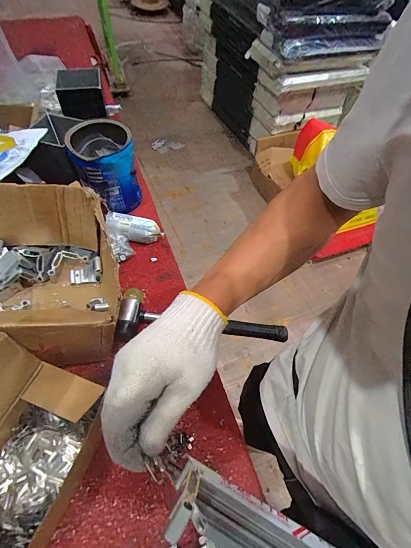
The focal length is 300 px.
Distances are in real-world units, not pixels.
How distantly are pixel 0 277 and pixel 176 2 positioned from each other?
156.8 cm

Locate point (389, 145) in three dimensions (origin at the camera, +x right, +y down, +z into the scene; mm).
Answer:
(131, -92, 215)

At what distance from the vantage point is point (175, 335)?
28.3 centimetres

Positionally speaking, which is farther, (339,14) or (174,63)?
(174,63)

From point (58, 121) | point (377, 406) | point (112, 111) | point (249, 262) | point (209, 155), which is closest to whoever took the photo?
point (377, 406)

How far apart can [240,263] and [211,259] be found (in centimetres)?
119.3

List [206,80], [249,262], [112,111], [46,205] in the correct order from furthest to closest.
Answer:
[206,80]
[112,111]
[46,205]
[249,262]

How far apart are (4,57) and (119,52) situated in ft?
2.784

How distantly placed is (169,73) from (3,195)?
146.7 centimetres

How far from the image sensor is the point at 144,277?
566mm

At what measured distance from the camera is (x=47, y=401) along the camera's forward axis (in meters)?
0.380

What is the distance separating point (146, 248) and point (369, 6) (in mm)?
1327

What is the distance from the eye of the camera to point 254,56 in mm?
1266

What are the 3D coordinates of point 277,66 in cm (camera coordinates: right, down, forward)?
(29.6, -85.4, 123.8)

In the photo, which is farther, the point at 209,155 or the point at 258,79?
the point at 209,155

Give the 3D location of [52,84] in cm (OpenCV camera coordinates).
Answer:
(-34.8, -43.1, 68.4)

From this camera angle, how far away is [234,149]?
1.733 metres

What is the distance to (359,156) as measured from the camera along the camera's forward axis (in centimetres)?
25.6

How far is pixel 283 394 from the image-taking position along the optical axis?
40.9 cm

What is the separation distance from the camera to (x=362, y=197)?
0.974ft

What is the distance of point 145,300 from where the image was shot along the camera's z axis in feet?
1.775

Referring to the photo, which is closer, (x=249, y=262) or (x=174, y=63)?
(x=249, y=262)

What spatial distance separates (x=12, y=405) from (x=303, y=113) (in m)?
1.618
